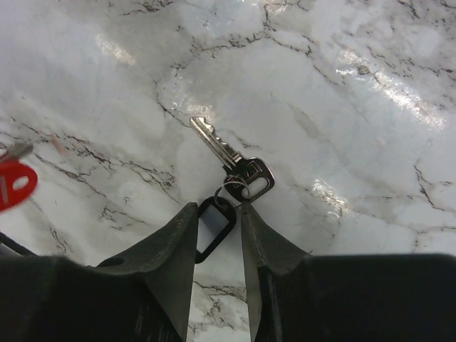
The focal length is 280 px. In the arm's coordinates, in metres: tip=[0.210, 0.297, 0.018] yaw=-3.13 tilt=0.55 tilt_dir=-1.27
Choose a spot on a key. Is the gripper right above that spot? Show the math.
Key: at (246, 170)
Going straight down, the gripper lands at: (220, 204)
Offset right in the picture ≈ 0.014 m
Offset up in the picture ≈ 0.021 m
Picture right, in the arm's axes = (cos(yaw), sin(yaw)) = (cos(-3.13), sin(-3.13)) = (-1.000, -0.012)
Picture up, in the arm's axes = (-sin(yaw), cos(yaw)) = (0.012, -1.000)
Move = offset right × picture right + offset up × picture up = 0.014 × (-1.000, -0.012) + 0.021 × (0.012, -1.000) = (-0.014, -0.021) m
Goal = tip + move = (0.210, 0.297) + (-0.014, -0.021) = (0.196, 0.276) m
Length of the move = √((-0.014)² + (-0.021)²) = 0.025 m
Lined up (within 0.02 m)? 0.025 ≥ 0.02, so no
